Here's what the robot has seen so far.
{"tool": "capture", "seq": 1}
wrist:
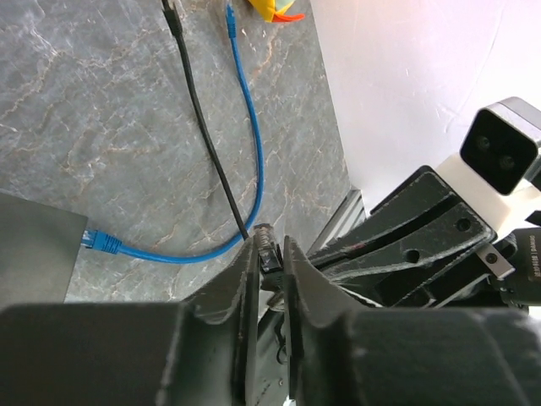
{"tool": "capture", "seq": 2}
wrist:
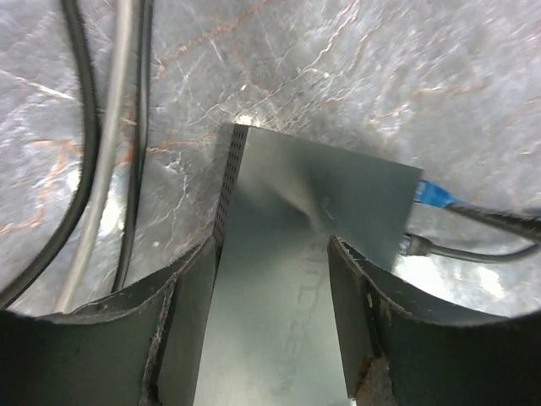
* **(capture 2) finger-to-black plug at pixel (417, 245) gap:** 4 inches
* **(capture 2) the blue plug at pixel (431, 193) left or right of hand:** Right
